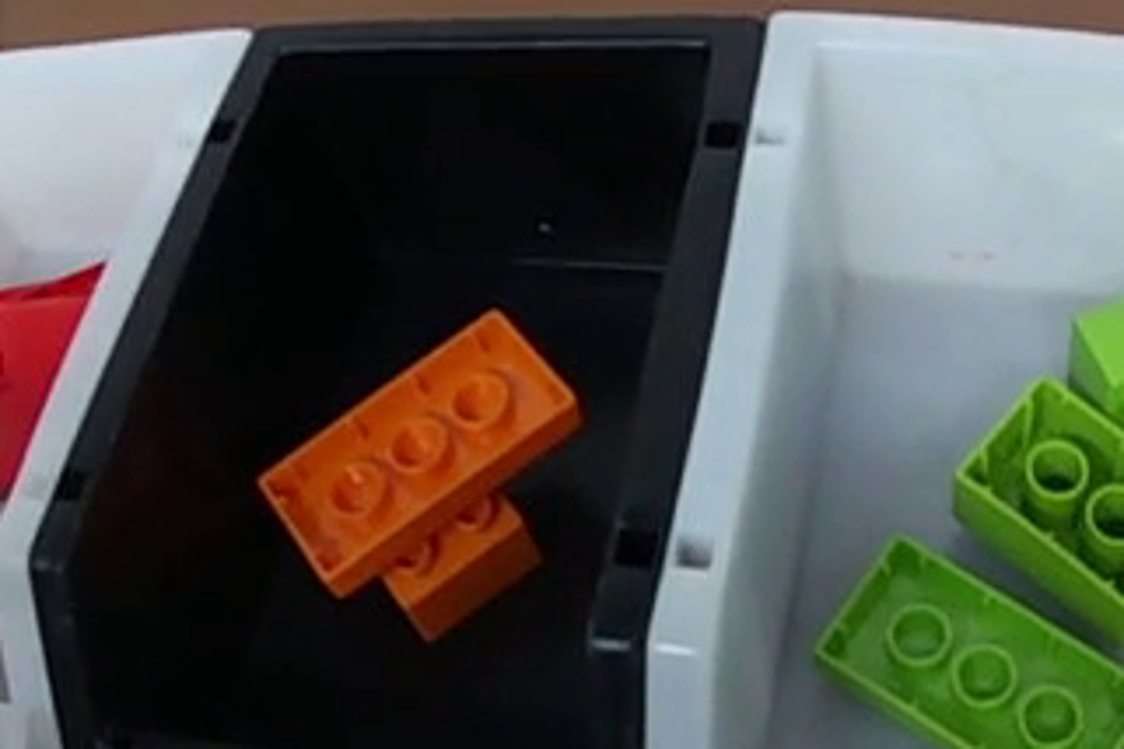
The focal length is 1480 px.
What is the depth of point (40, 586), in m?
0.275
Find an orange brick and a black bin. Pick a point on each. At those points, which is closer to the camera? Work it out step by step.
Orange brick: at (474, 414), depth: about 30.8 cm
Black bin: at (397, 183), depth: about 35.1 cm
Depths: 30.8 < 35.1
Closer: orange brick
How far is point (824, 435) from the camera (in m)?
0.318
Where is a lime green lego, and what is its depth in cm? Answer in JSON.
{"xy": [950, 656], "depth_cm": 27.8}
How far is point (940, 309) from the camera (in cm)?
32.4
